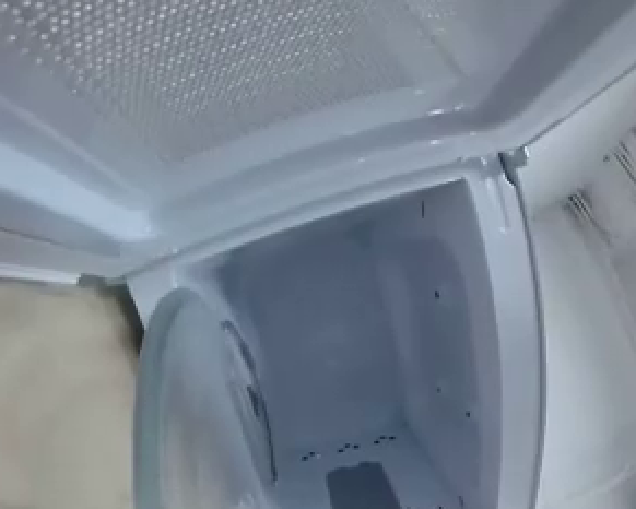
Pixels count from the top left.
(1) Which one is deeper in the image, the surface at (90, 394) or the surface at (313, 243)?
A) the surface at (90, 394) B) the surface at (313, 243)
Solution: B
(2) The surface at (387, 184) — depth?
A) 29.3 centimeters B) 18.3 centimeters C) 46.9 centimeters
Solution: B
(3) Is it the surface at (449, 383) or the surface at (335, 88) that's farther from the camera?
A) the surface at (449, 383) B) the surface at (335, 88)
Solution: A
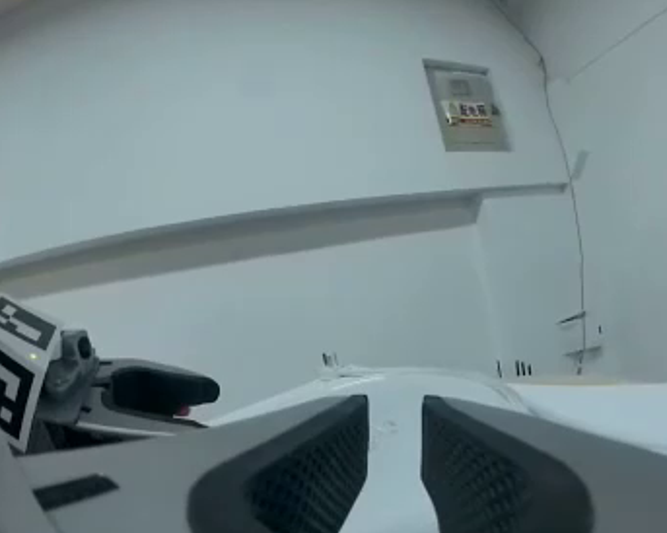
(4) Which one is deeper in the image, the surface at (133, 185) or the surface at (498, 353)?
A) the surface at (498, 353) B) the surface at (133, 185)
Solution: A
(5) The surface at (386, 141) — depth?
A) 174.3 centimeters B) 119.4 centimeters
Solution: B
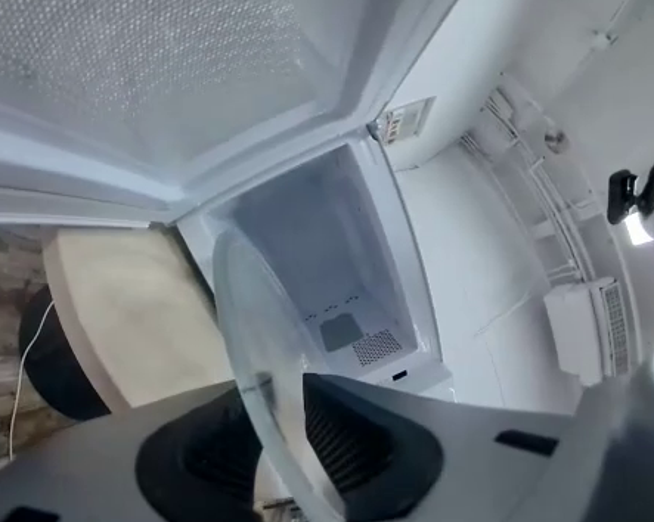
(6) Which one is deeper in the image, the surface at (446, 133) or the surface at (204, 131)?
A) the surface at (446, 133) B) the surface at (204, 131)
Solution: A
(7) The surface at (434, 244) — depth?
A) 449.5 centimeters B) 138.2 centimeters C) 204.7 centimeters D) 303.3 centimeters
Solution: C
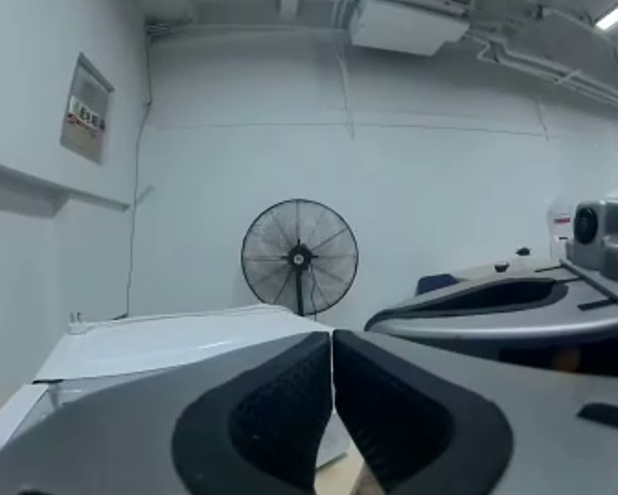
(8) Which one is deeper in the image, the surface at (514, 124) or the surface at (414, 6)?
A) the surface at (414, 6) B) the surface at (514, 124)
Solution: B
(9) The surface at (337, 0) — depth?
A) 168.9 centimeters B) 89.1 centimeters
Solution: A
